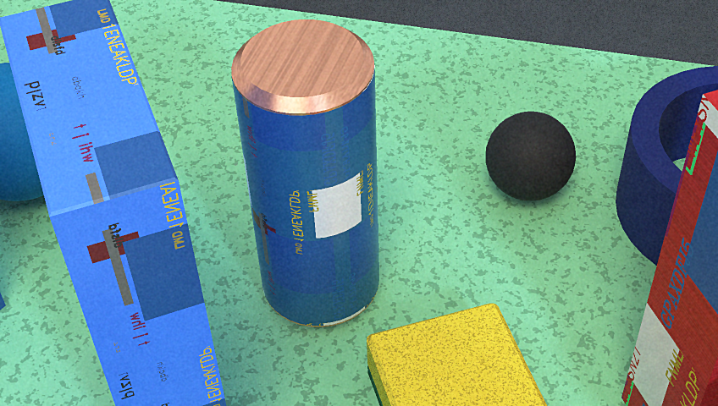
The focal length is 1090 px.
Q: Say the depth of the can located at (311, 167).
[A] 0.095m [B] 0.405m [C] 0.250m [D] 0.154m
A: B
Q: Which one is more in the foreground, the surface at (413, 24) or the ball located at (530, 156)?
[A] the surface at (413, 24) [B] the ball located at (530, 156)
A: B
Q: Range to the surface at (391, 13)?
[A] 0.962m [B] 1.709m
A: B
Q: Estimate the distance between the camera and the surface at (490, 322).
[A] 0.761m [B] 0.449m
A: B
Q: Next: the surface at (494, 134) or the surface at (459, 397), which is closer to the camera?
[A] the surface at (494, 134) [B] the surface at (459, 397)
A: B
Q: From this vantage point, how far off is the surface at (375, 342)?
[A] 0.443m [B] 0.863m
A: A
Q: Guess how far the surface at (422, 163) is from the lens.
[A] 0.551m [B] 0.772m [C] 1.083m
A: A
